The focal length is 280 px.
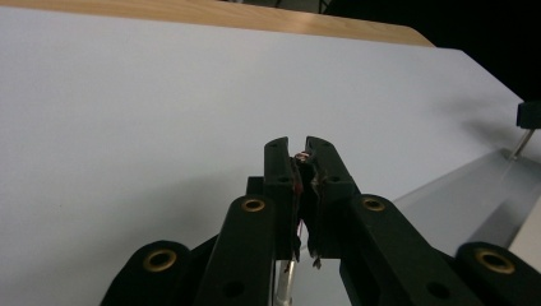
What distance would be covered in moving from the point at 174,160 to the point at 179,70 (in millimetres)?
78

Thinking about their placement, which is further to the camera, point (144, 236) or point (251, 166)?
point (251, 166)

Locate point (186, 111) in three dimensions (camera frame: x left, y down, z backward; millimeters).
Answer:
(52, -26, -172)

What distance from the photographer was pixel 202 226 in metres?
0.130

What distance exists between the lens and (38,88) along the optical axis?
144 millimetres

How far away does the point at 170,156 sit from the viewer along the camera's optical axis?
0.148 metres

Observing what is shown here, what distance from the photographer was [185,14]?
278 millimetres

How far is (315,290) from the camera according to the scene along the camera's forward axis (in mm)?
131

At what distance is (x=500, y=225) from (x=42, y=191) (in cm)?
30.0

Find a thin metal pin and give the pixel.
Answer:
(303,153)

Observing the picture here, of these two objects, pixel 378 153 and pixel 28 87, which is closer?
pixel 28 87

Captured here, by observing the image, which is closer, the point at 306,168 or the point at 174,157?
the point at 306,168

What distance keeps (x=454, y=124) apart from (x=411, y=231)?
0.303 meters

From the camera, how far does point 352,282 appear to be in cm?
7.1

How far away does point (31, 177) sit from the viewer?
117mm

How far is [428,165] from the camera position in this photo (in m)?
0.233

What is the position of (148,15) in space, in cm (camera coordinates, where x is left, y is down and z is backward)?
(11.2, -12.7, -25.3)

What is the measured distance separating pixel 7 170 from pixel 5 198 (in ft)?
0.045
